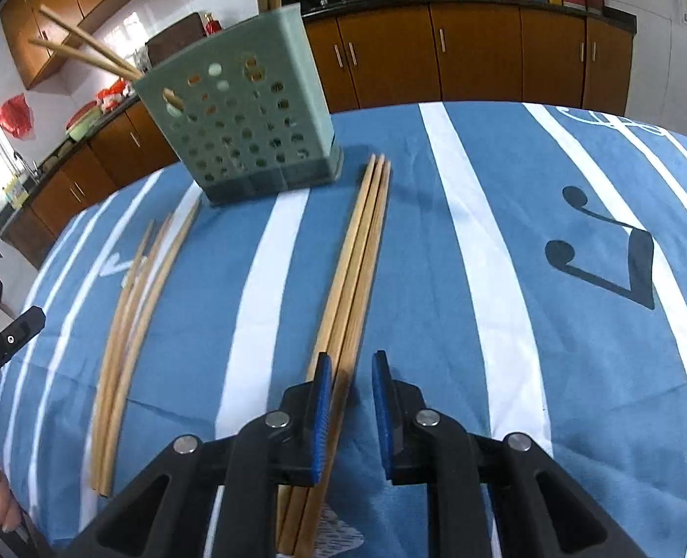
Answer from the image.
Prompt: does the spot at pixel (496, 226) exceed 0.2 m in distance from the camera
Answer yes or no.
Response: No

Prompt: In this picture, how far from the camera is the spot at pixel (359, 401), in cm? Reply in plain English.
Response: The z-distance from the camera to the spot at pixel (359, 401) is 12.8 cm.

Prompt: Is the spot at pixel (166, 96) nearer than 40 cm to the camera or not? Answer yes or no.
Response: Yes

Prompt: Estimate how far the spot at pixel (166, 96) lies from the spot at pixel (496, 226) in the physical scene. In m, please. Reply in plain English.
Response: A string stretched from the spot at pixel (496, 226) to the spot at pixel (166, 96) would measure 0.249 m.

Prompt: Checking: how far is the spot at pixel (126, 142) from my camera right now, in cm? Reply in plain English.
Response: The depth of the spot at pixel (126, 142) is 122.6 cm.

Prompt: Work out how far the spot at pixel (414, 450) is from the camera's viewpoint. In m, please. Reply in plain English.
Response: From where the picture was taken, the spot at pixel (414, 450) is about 0.069 m away.

